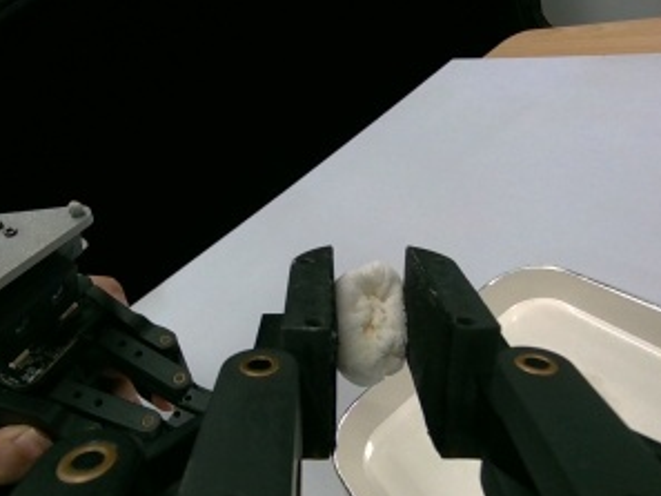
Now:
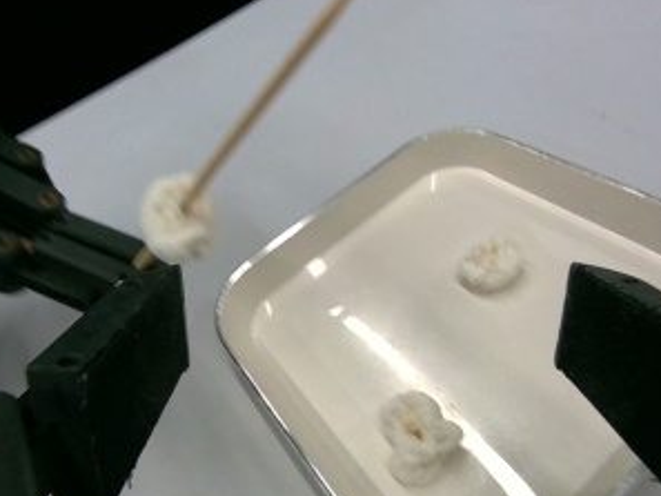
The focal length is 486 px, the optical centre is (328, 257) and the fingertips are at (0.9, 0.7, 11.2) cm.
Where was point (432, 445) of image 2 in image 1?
out of view
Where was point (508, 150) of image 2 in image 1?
[582, 285]
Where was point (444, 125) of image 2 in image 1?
[522, 261]
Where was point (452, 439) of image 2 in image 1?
out of view
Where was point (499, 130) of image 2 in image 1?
[573, 266]
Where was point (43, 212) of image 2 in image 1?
[177, 389]
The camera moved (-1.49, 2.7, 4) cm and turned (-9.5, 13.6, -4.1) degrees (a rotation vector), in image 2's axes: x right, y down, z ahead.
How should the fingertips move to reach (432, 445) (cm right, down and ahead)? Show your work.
In image 1: out of view, so can't triangulate
Depth by eye ≈ 14.4 cm
Right of the camera = (x - centre x) × depth / focal length = (432 - 328) × 14.4 / 486 = 3.1 cm
Down from the camera = (y - centre y) × depth / focal length = (445 - 257) × 14.4 / 486 = 5.6 cm
From the fingertips = (right, down, depth) - fingertips = (3.1, 5.6, 14.4) - (0.9, 0.7, 11.2) = (2.2, 4.9, 3.2) cm
Between the fingers? no
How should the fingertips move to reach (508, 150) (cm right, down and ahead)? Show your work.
In image 1: (582, 285)
Lens distortion: small
Corrected for the turn = (582, 285) rotated by (9.5, -13.6, 4.1) degrees = (450, 218)
Disparity in y = 218 - 150 = 68 px
Pixels from centre = 218 - 257 = -39 px
Depth = (focal length × move down - pixels from centre × move ahead) / disparity = (486 × 2.7 - (-39) × 4) / 68 = (1312.2 - (-156)) / 68 = 1468.2 / 68 = 21.6 cm
Right of the camera = (x - centre x) × depth / focal length = (508 - 328) × 21.6 / 486 = 8.0 cm
Down from the camera = (y - centre y) × depth / focal length = (150 - 257) × 21.6 / 486 = -4.8 cm
From the fingertips = (right, down, depth) - fingertips = (8.0, -4.8, 21.6) - (0.9, 0.7, 11.2) = (7.1, -5.5, 10.4) cm
Between the fingers? no
